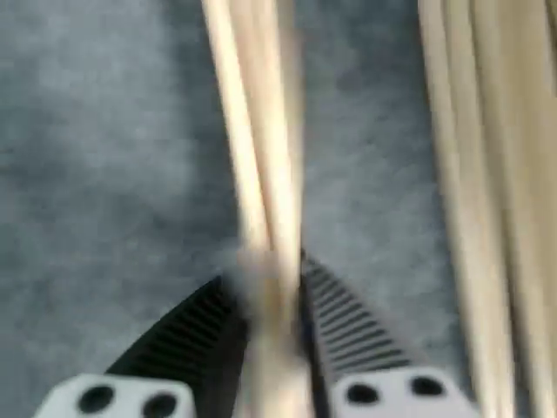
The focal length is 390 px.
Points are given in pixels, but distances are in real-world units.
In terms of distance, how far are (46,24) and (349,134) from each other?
84 millimetres

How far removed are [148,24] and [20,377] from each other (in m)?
0.135

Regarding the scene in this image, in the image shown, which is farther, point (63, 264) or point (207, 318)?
point (63, 264)

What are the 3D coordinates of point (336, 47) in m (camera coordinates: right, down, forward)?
(0.015, -0.041, 0.101)

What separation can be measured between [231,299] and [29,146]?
0.074m

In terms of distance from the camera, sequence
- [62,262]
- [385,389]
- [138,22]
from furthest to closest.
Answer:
[62,262]
[138,22]
[385,389]

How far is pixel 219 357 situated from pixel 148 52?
0.078 meters

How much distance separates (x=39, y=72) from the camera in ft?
0.352

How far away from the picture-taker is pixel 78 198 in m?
0.120

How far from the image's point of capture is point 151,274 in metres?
0.125

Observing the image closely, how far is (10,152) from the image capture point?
0.115m

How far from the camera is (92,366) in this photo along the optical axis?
0.141 meters

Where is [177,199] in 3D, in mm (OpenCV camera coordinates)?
(-30, -2, 117)

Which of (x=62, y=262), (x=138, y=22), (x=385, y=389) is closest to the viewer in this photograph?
(x=385, y=389)

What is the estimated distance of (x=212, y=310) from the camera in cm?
10.5

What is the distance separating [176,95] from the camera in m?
0.107

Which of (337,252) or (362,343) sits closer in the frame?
(362,343)

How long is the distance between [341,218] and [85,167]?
7.7 centimetres

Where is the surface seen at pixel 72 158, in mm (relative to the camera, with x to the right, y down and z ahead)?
(-61, -15, 116)

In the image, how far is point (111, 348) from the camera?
0.136 meters

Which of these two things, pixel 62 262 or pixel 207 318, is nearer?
pixel 207 318

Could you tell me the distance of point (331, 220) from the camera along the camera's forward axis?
115mm

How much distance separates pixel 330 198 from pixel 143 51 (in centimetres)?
6.4
